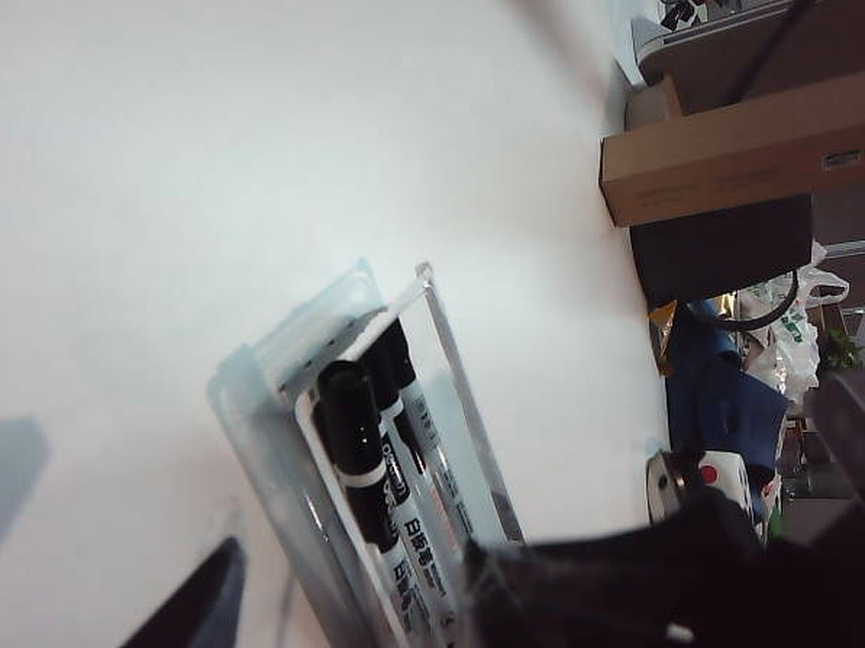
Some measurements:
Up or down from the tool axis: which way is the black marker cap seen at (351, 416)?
down
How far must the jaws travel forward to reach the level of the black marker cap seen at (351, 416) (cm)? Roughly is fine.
8
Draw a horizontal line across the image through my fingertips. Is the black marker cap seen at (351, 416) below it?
No
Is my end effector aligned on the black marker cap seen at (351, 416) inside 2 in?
Yes
